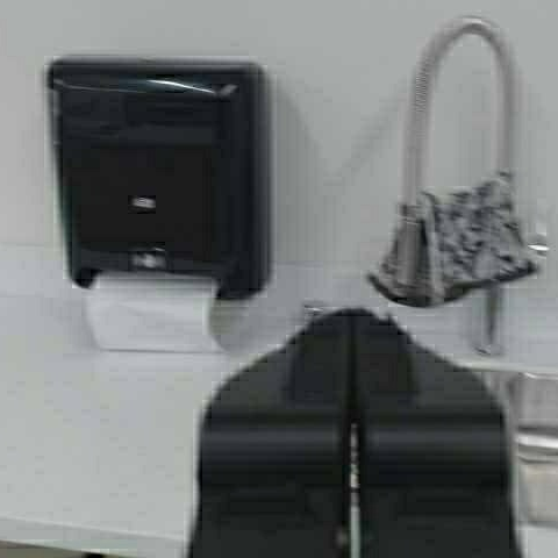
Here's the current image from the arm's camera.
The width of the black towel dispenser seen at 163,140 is two hundred ninety-six millimetres.
